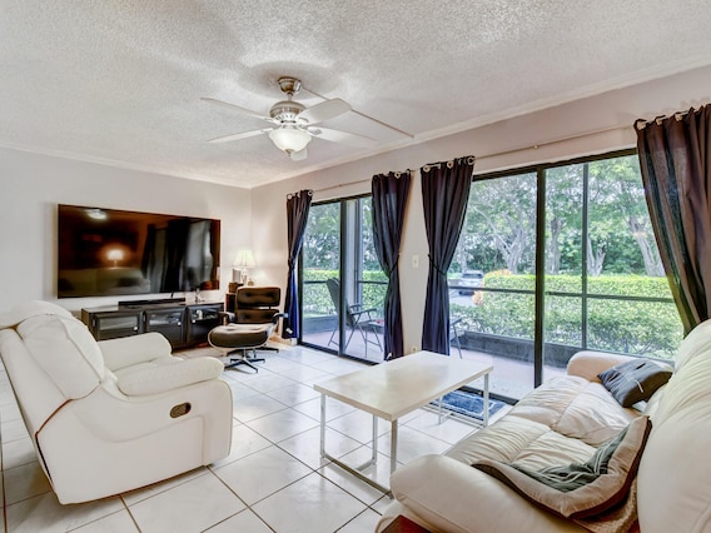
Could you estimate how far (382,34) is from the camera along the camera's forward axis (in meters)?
2.08

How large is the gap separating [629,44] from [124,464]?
3.62 metres

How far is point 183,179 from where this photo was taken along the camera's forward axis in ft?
17.5

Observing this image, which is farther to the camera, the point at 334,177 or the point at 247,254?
the point at 247,254

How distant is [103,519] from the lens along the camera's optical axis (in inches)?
71.1

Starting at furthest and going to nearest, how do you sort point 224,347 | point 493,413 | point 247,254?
point 247,254
point 224,347
point 493,413

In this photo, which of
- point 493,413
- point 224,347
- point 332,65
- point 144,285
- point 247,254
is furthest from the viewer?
point 247,254

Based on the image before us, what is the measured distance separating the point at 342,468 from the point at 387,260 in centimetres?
223

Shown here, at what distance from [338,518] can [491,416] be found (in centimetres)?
167

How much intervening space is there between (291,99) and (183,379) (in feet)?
6.95

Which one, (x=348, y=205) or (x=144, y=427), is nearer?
(x=144, y=427)

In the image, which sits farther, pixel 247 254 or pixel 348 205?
pixel 247 254

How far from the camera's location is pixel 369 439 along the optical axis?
263 cm

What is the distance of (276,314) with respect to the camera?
16.0 feet

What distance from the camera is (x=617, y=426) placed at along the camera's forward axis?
1776mm

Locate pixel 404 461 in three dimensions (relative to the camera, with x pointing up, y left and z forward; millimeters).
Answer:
(-1221, -310, 2340)

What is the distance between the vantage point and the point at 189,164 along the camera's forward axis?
15.8 feet

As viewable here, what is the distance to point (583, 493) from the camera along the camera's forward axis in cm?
96

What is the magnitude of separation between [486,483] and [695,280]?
215cm

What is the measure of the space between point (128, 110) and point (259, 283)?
327 centimetres

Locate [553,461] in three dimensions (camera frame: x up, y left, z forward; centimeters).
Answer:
(-81, -82, 154)

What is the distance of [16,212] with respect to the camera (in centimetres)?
409

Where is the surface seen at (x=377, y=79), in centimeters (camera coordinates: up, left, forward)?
(130, -15, 258)
